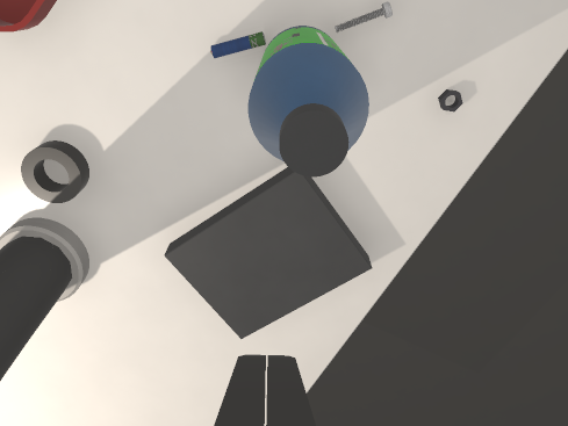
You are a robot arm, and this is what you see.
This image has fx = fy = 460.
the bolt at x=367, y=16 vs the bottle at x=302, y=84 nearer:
bottle
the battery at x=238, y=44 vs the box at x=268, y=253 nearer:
battery
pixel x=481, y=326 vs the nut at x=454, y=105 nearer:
nut at x=454, y=105
